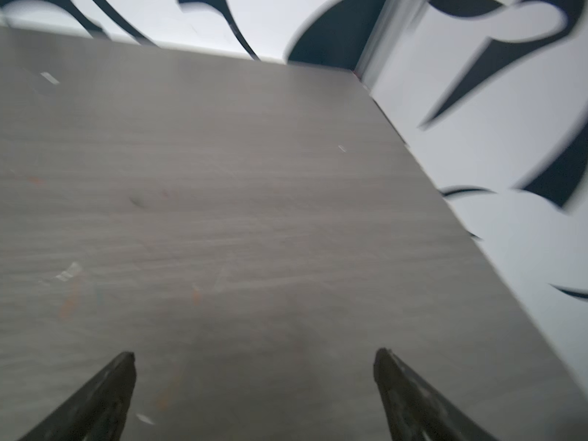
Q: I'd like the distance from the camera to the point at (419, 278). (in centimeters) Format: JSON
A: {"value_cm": 21.5}
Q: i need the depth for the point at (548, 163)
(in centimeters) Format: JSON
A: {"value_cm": 27.3}
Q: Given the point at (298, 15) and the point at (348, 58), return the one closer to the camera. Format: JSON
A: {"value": "point at (298, 15)"}
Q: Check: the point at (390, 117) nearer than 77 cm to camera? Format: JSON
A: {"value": true}
